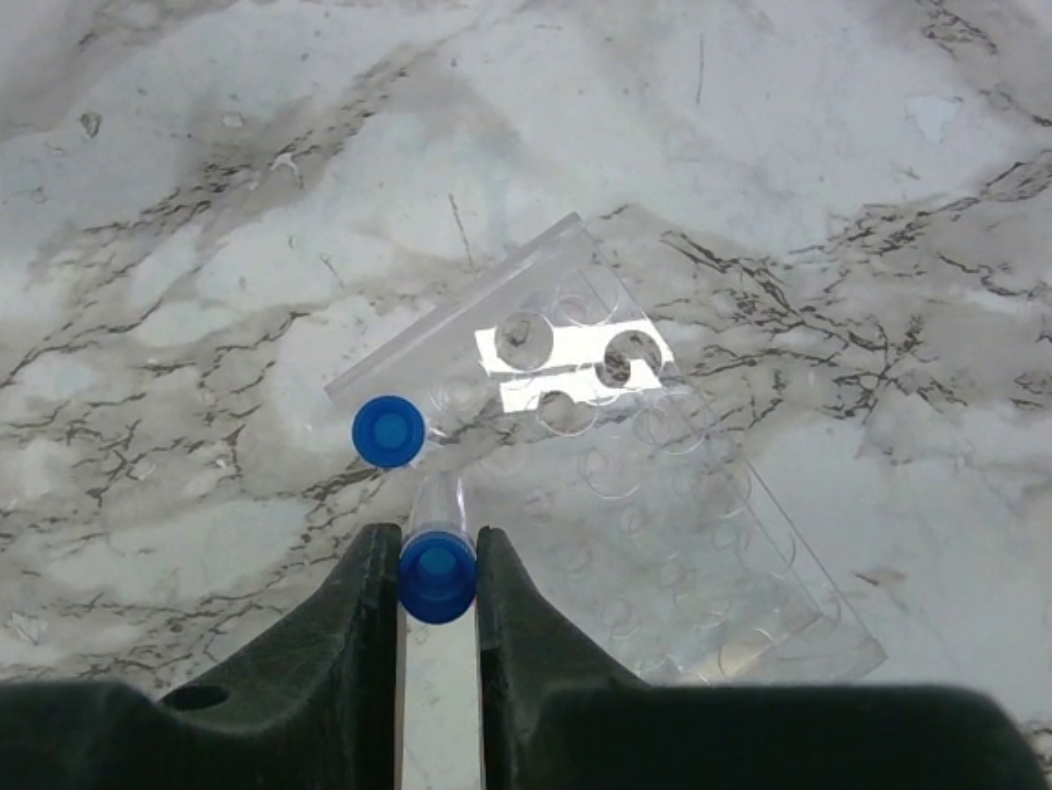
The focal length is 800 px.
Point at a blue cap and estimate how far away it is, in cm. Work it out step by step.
Pixel: (435, 558)
Endpoints: (438, 532), (438, 624)
Span in the image = 624 - 532 = 92 px
Actual span: about 1.5 cm
Depth = focal length * actual span / span in the image = 800 * 1.5 / 92 = 13.0 cm
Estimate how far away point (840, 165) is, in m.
0.228
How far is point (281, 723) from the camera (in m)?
0.058
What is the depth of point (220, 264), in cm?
22.6
